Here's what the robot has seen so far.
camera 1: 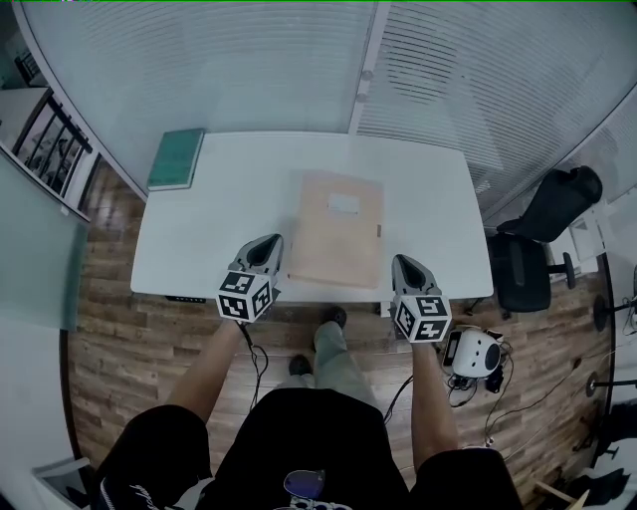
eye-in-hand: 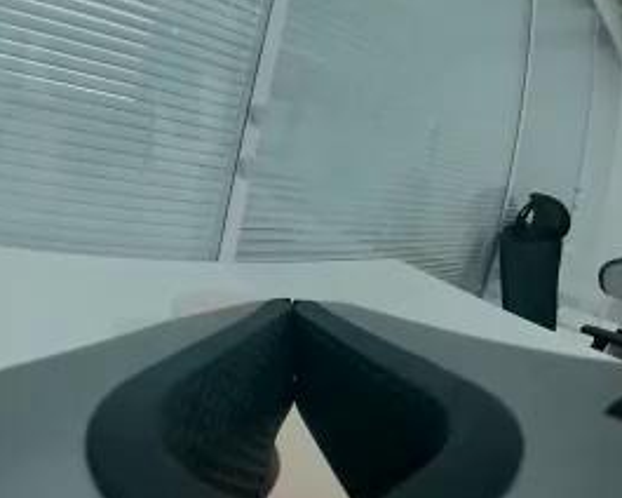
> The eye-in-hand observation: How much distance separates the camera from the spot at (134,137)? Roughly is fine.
0.51 m.
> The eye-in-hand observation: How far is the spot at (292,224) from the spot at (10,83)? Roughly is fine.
0.56 m.
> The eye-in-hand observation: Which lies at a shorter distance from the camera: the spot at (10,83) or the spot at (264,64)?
The spot at (10,83).
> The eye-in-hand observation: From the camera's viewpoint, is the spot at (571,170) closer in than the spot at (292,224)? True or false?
False.
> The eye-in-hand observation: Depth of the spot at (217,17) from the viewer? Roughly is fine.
0.49 m.
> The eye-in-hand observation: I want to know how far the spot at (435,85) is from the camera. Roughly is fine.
0.84 m.
